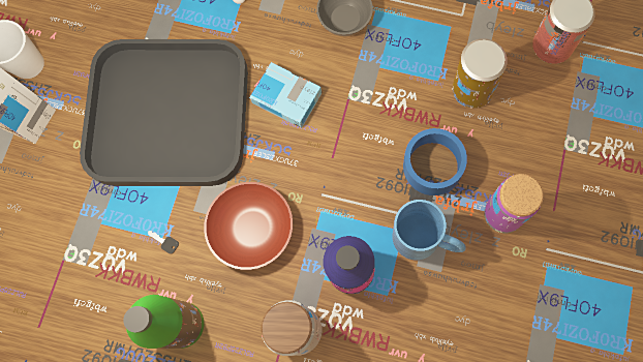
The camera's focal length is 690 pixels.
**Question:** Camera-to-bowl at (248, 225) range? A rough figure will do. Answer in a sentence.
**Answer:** That's 41 inches.

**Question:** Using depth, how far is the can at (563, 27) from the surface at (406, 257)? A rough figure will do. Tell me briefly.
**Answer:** roughly 16 inches

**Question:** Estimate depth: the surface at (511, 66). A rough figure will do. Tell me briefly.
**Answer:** About 43 inches from the camera.

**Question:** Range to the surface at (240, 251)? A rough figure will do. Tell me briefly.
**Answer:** 41 inches or so.

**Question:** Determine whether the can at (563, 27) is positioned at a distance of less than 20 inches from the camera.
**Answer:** Nope

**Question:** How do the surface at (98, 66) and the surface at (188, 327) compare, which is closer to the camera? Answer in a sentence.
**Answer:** The surface at (188, 327) is nearer.

